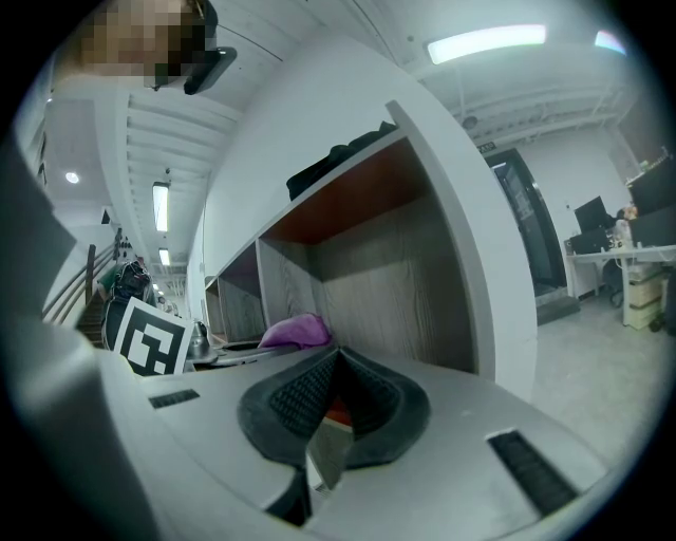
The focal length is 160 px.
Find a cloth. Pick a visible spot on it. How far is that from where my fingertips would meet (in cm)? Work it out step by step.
Where the fingertips would meet: pixel (327, 340), depth: about 10.7 cm
Cloth: pixel (296, 331), depth: about 19.5 cm
Ahead = object depth - fingertip depth = 19.5 - 10.7 = 8.8 cm
Right of the fingertips: about -4.7 cm
Down from the fingertips: about 3.2 cm
Distance = sqrt(ahead^2 + right^2 + down^2) = sqrt(8.8^2 + (-4.7)^2 + 3.2^2) = 10.5 cm
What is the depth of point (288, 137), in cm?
44.4
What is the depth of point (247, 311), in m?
0.478
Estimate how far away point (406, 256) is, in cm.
23.6
